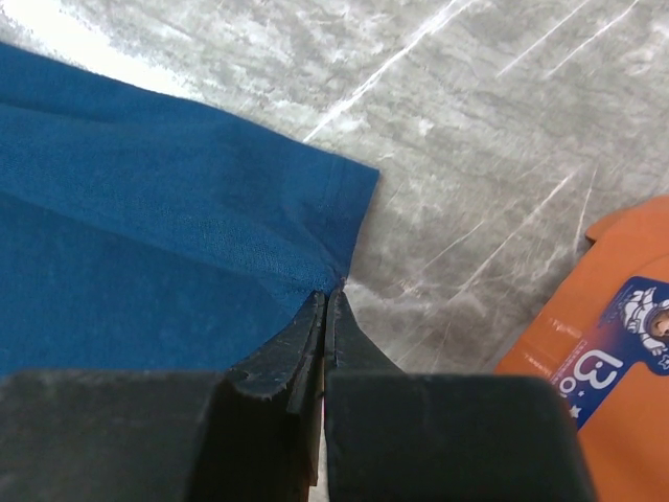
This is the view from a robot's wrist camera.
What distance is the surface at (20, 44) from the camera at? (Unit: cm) 18.8cm
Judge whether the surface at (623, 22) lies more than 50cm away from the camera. No
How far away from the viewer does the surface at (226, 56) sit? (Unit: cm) 19.8cm
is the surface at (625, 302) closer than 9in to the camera Yes
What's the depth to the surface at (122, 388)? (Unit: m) 0.033m
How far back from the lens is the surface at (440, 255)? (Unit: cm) 22.5cm
